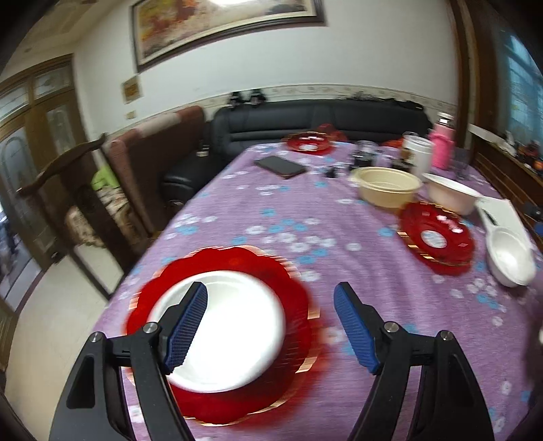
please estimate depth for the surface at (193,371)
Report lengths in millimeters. 149 millimeters.
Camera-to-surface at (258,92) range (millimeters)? 1435 millimeters.
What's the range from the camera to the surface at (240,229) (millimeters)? 353 millimeters.
